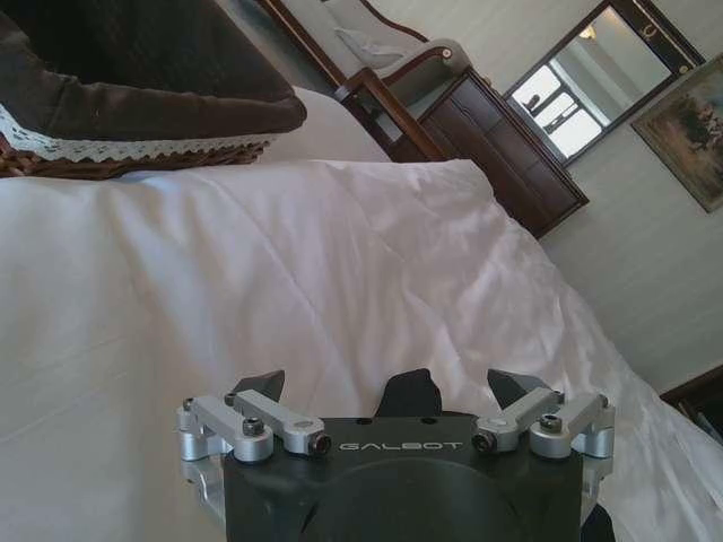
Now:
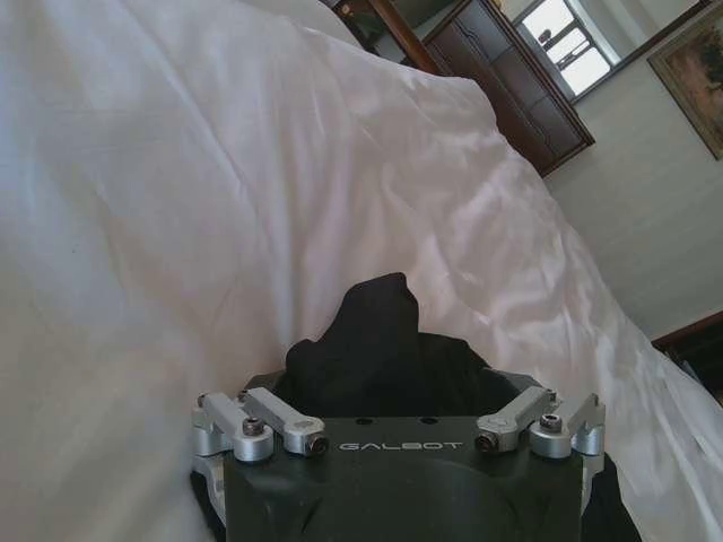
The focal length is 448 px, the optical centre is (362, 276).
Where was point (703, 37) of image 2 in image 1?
[679, 104]
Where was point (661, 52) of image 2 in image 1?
[643, 118]
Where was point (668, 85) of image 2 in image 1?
[652, 146]
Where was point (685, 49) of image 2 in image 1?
[664, 114]
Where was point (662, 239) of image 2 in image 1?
[664, 290]
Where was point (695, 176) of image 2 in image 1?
[689, 228]
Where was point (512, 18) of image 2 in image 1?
[502, 92]
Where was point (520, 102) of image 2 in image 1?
[515, 167]
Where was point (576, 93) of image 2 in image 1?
[567, 156]
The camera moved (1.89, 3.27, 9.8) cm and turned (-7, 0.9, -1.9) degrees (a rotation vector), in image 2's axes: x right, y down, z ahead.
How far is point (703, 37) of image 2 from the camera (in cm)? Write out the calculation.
In image 1: (679, 104)
Lens distortion: small
Without the rotation = (679, 104) rotated by (7, -0.9, 1.9) degrees = (692, 51)
Parallax in y = 51 − 37 = 14 px
Pixels from centre = 51 − 276 = -225 px
Depth = (focal length × move down − pixels from centre × move ahead) / parallax = (448 × 3.27 − (-225) × 9.8) / 14 = (1464.96 − (-2205)) / 14 = 3669.96 / 14 = 262.1 cm
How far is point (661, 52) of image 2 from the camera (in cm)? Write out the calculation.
In image 1: (643, 118)
Lens distortion: small
Without the rotation = (643, 118) rotated by (7, -0.9, 1.9) degrees = (654, 65)
Parallax in y = 65 − 52 = 13 px
Pixels from centre = 65 − 276 = -211 px
Depth = (focal length × move down − pixels from centre × move ahead) / parallax = (448 × 3.27 − (-211) × 9.8) / 13 = (1464.96 − (-2067.8)) / 13 = 3532.76 / 13 = 271.8 cm
